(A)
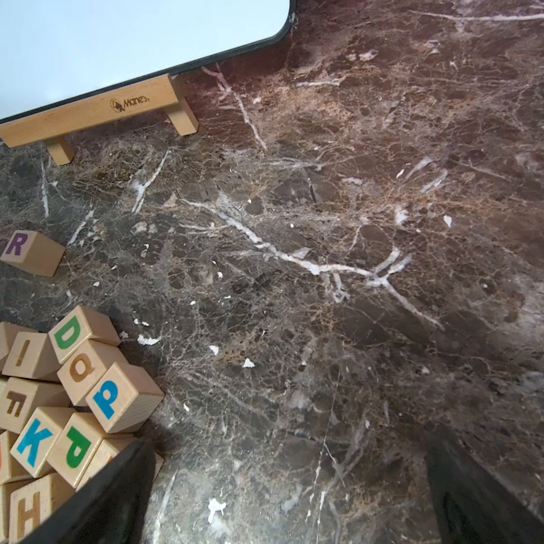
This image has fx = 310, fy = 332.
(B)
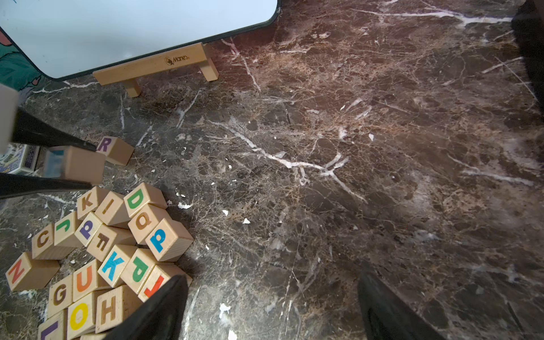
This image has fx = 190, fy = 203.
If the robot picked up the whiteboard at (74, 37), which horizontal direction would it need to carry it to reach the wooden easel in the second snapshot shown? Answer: Right.
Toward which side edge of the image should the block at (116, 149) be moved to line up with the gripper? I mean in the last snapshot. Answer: Right.
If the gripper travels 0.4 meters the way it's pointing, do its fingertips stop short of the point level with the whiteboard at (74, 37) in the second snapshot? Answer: No.
